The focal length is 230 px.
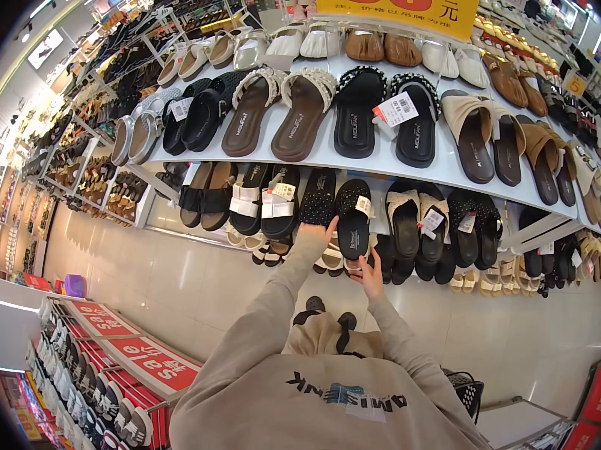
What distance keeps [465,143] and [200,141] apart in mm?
490

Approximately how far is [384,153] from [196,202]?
1.944ft

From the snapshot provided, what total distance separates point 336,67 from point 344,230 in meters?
0.42

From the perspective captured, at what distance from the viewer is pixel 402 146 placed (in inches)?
12.89

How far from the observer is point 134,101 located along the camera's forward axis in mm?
1847

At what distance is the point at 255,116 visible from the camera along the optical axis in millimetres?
395

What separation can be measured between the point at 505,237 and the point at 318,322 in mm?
626

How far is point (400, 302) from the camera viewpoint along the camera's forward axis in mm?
1417

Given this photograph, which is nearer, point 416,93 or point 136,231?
point 416,93

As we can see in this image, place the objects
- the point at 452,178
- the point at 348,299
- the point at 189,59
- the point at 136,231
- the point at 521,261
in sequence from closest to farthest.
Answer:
the point at 452,178, the point at 189,59, the point at 521,261, the point at 348,299, the point at 136,231

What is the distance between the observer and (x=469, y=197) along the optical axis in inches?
22.54

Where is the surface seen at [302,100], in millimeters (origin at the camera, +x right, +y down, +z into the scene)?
(0, -233, 392)

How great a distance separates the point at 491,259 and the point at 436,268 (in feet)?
1.04

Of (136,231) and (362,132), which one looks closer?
(362,132)

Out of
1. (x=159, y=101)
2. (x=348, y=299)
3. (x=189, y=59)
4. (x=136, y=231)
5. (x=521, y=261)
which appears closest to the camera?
(x=159, y=101)

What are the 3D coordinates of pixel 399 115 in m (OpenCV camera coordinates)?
(0.159, -0.181, 0.324)

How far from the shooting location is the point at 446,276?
81.0 centimetres

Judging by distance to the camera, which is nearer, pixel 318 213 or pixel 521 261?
pixel 318 213

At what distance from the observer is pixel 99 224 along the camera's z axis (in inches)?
77.59

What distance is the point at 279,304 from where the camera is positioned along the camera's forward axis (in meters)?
0.45

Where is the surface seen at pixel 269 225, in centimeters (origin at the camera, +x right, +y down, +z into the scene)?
(-8.9, 0.0, 65.6)

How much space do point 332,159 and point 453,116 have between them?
0.782 feet

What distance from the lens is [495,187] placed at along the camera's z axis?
293 mm
